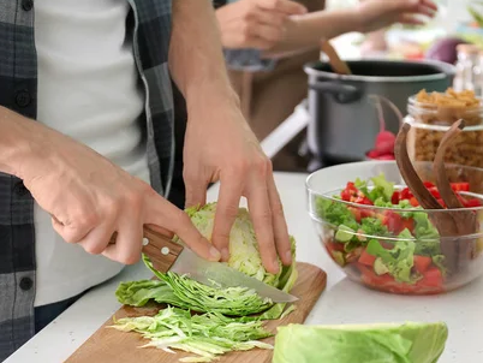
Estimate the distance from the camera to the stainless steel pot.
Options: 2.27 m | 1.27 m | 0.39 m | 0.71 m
2.27 m
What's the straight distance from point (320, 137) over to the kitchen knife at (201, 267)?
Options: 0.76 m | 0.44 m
0.76 m
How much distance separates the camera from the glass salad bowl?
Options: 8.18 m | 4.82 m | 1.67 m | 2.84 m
1.67 m
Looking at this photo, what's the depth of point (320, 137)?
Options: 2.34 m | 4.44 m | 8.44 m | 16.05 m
2.34 m
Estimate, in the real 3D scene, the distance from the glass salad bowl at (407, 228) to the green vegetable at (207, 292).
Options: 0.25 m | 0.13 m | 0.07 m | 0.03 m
0.25 m
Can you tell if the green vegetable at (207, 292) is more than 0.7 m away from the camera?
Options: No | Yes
Yes
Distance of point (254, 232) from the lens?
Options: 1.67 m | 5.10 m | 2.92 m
1.67 m
